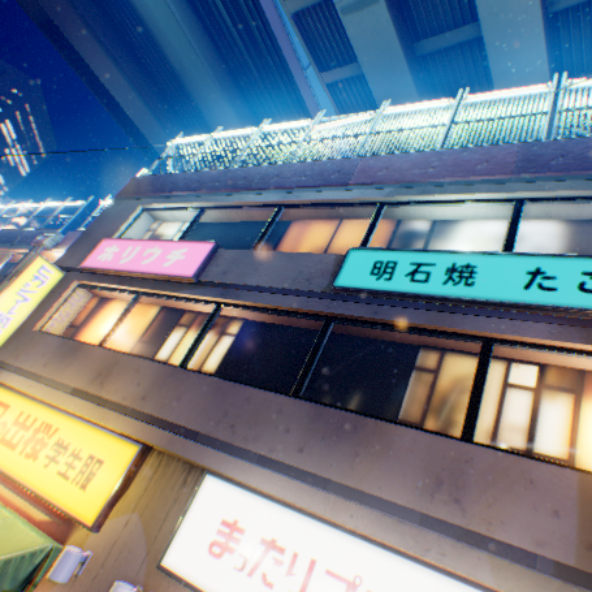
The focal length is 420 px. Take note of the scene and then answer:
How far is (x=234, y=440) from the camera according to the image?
6631 millimetres

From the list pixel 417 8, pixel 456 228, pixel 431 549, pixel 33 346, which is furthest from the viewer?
pixel 417 8

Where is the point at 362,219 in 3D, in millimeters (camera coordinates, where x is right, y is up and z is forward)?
(1574, 1779, 9517)

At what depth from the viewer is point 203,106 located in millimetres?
27068

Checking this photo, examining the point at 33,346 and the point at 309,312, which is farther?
the point at 33,346

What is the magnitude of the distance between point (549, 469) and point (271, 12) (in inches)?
978

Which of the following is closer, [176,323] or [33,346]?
[176,323]

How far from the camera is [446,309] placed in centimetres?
632

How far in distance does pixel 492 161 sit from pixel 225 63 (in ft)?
73.8

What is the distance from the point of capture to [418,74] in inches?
736

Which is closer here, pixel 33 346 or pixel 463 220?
pixel 463 220

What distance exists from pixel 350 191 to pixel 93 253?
7723 mm

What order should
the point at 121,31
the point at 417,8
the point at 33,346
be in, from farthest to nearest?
the point at 121,31, the point at 417,8, the point at 33,346

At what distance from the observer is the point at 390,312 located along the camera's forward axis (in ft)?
22.2

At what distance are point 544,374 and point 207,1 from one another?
2562cm

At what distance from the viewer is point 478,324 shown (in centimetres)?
591

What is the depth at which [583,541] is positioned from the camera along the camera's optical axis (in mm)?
3940

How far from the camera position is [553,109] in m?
16.5

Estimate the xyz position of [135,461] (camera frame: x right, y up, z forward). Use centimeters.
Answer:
(-268, -282, 749)

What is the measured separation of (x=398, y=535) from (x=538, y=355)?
3.15m

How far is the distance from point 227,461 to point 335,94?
2144 centimetres

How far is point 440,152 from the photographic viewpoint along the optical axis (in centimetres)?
871

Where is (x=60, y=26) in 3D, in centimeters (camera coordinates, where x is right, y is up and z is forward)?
(-1414, 1642, 2705)
